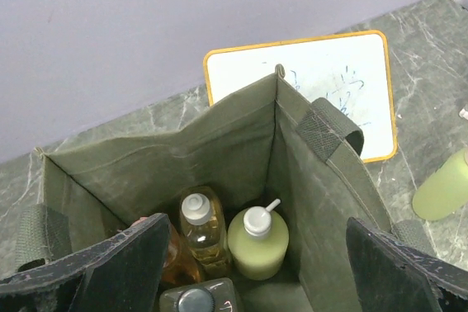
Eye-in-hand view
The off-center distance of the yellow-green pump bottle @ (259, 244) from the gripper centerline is 0.3 centimetres to the left.
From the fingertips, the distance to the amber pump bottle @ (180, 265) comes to 22.8 centimetres.
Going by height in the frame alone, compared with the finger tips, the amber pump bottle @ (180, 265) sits lower.
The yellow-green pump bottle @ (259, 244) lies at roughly 37.9 centimetres from the camera.
